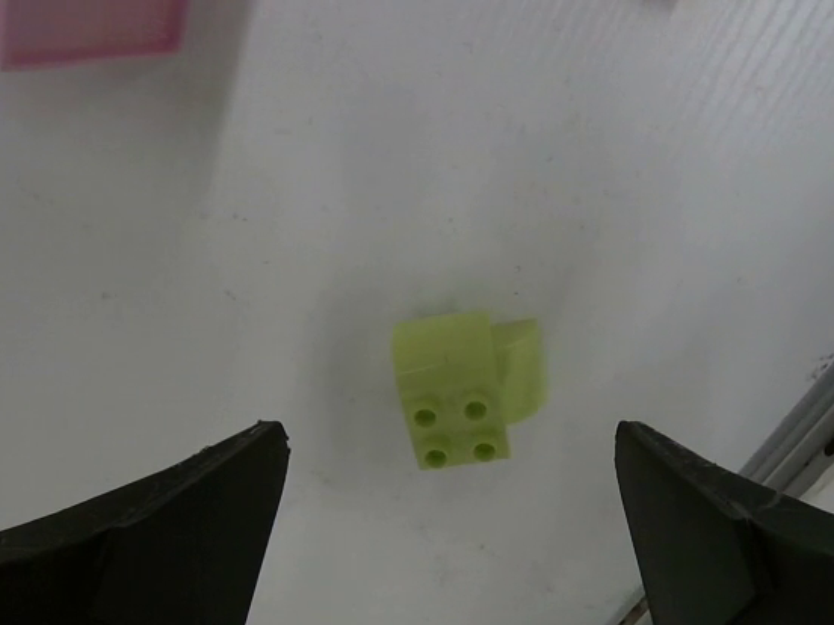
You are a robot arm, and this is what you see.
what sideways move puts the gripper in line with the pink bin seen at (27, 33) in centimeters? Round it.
8 centimeters left.
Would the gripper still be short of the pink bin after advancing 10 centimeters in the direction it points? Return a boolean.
False
